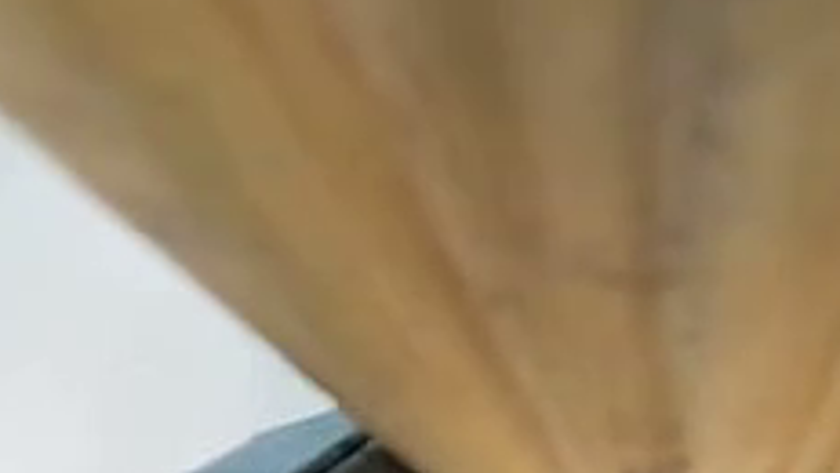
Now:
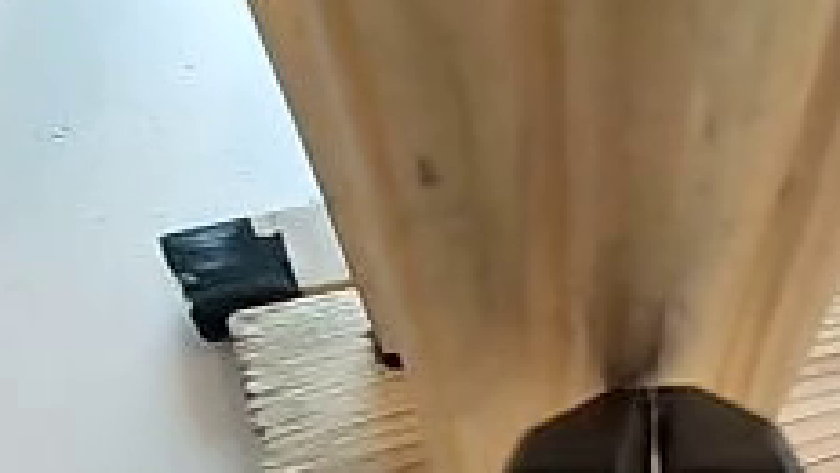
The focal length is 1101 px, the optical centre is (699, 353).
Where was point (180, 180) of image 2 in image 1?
hidden
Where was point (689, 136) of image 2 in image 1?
moved
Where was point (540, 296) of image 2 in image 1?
moved
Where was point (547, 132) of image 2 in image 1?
moved
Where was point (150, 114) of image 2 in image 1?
out of view
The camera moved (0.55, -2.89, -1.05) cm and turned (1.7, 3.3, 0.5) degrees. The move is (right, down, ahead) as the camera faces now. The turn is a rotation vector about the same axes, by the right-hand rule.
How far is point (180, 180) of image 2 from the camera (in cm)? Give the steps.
Match in image 1: hidden, so can't triangulate
Depth by eye ≈ 32.5 cm
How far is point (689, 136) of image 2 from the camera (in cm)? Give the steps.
Match in image 1: it moved, so can't triangulate
Depth by eye ≈ 8.2 cm
